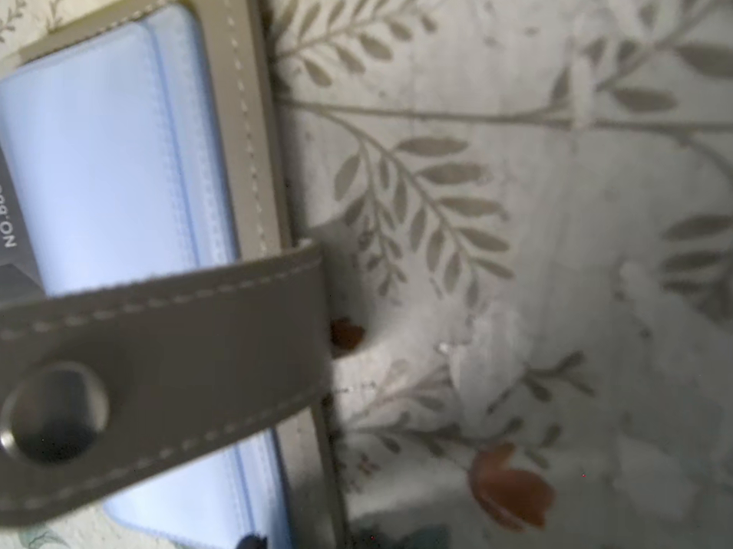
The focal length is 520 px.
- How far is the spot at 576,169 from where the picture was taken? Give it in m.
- 0.066 metres
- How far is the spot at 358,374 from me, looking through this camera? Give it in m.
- 0.087 metres
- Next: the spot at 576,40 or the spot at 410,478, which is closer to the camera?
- the spot at 576,40
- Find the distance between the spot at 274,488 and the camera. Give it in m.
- 0.093 metres
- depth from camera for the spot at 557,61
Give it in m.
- 0.064 metres
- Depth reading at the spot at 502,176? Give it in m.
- 0.070 metres
